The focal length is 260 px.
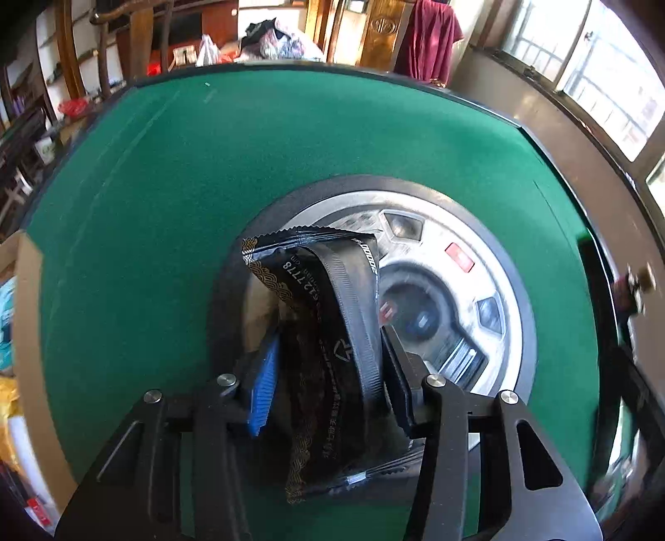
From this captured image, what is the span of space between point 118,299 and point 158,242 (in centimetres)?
5.1

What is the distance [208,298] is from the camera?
0.141m

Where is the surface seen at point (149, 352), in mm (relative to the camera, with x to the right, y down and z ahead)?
(-107, 47, 119)

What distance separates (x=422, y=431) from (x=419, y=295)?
105mm

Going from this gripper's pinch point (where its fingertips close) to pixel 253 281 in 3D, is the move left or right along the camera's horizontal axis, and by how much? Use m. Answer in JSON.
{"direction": "left", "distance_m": 0.045}

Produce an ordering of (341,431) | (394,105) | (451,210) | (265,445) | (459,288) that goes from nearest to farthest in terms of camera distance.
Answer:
(341,431) < (265,445) < (459,288) < (451,210) < (394,105)

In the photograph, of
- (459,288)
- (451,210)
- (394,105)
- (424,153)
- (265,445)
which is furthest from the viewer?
(394,105)

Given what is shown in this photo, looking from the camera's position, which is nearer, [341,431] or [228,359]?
[341,431]

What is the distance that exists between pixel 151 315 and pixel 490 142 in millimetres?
462

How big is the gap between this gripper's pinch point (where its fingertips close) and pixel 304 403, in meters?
0.039

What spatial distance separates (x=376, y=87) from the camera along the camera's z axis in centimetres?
32.4

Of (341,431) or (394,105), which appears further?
(394,105)

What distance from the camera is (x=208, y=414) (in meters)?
0.061

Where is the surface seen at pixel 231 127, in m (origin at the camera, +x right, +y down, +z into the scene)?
(-0.102, -0.151, 0.223)

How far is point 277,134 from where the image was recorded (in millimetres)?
223

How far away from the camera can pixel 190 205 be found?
0.171m

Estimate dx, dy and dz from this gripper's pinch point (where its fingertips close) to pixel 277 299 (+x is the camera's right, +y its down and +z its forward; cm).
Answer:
(-3.0, -1.9, 1.6)

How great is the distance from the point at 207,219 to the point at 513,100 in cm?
173.1

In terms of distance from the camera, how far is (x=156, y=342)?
0.123 m

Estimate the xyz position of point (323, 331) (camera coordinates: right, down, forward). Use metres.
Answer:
(-0.002, 0.022, 0.092)

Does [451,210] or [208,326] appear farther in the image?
[451,210]

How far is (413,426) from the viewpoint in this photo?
0.212 ft

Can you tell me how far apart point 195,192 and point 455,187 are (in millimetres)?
238

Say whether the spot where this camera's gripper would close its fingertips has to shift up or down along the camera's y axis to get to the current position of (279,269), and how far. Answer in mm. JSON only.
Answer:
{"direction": "up", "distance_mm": 36}

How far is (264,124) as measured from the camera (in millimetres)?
231

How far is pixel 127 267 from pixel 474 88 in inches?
78.36

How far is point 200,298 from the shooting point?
0.461ft
